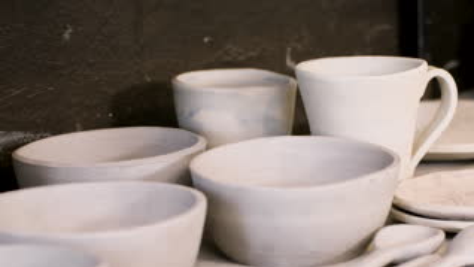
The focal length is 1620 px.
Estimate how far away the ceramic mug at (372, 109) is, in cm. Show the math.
Opposite edges: (287, 56), (442, 134)
True size ≈ 12.3 cm
Size in pixels = sqrt((442 - 287)^2 + (134 - 56)^2) = 174 px
Depth = focal length * true size / size in pixels = 1620 * 12.3 / 174 = 114.5 cm
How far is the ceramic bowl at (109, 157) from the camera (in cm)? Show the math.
Opposite edges: (12, 154), (203, 151)
True size ≈ 13.4 cm
Size in pixels = sqrt((203 - 12)^2 + (154 - 151)^2) = 191 px
Depth = focal length * true size / size in pixels = 1620 * 13.4 / 191 = 113.7 cm
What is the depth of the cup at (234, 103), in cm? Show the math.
Opposite edges: (175, 111), (296, 102)
True size ≈ 8.8 cm
Size in pixels = sqrt((296 - 175)^2 + (111 - 102)^2) = 121 px
Depth = focal length * true size / size in pixels = 1620 * 8.8 / 121 = 117.8 cm
